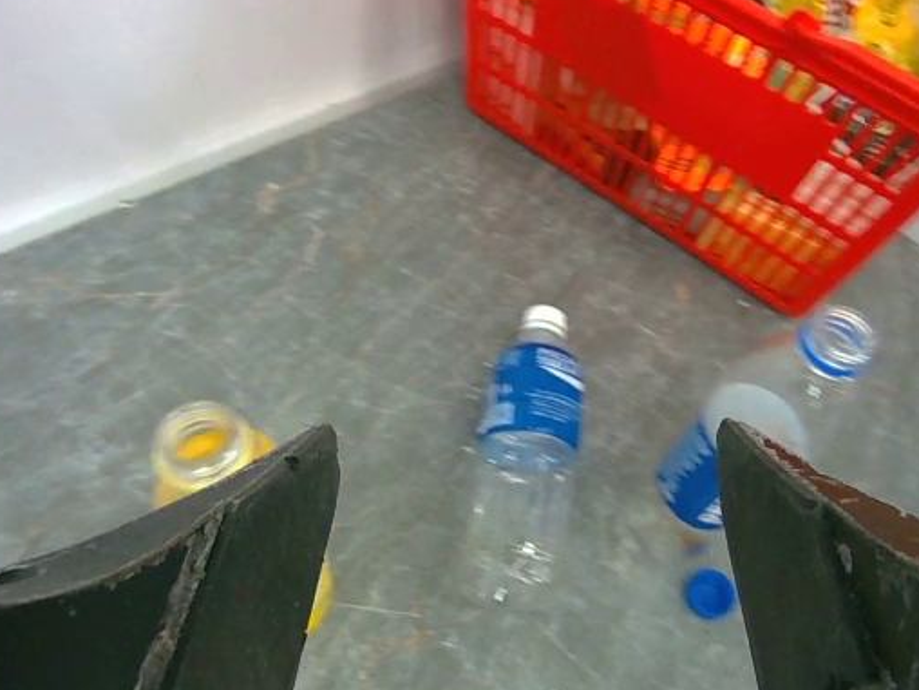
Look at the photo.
Wiping the photo from its left edge toward its right edge, which gets reached sooner, the blue cap at <711, 596> or the white cap at <550, 319>?
a: the white cap
b: the blue cap
Answer: a: the white cap
If a sensor reports each object's distance from the lens in meters, which reading would be higher, the blue cap at <711, 596> or the juice bottle at <205, 442>?
a: the blue cap
b: the juice bottle
Answer: a: the blue cap
Suppose someone rolled the juice bottle at <205, 442> directly at the white cap at <550, 319>. Would it head toward the right or left of the photo?
a: left
b: right
Answer: b: right
Someone says the white cap at <550, 319> is nearer to the camera than the juice bottle at <205, 442>. Are they right?
a: no
b: yes
Answer: a: no
